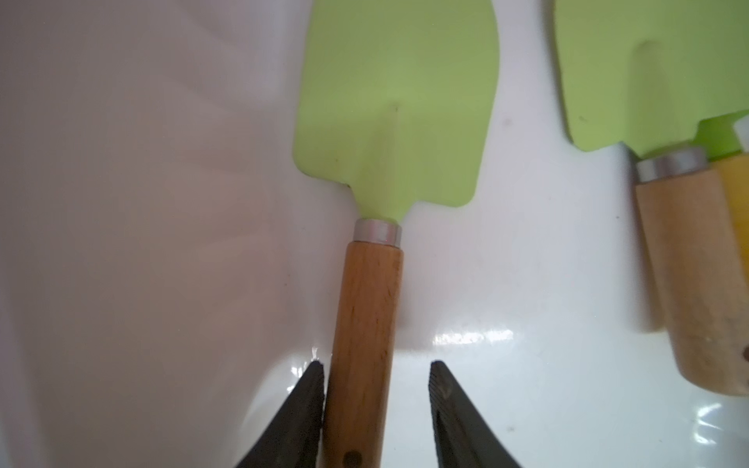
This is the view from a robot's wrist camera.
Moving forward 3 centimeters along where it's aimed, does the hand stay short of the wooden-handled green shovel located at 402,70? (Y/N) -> Y
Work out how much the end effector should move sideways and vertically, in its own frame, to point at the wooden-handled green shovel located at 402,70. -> right by 1.0 centimeters, up by 9.4 centimeters
